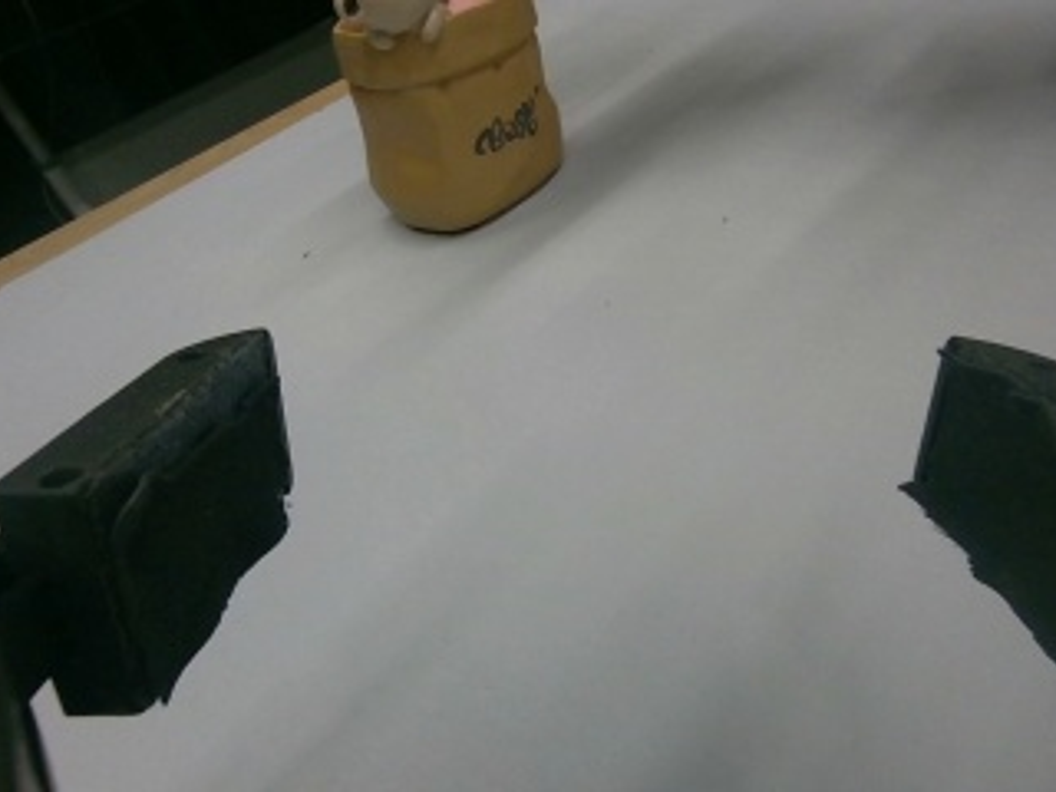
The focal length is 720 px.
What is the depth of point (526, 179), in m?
0.29
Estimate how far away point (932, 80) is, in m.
0.31
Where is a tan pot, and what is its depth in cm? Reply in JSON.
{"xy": [450, 97], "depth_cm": 25.8}
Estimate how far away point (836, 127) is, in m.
0.29
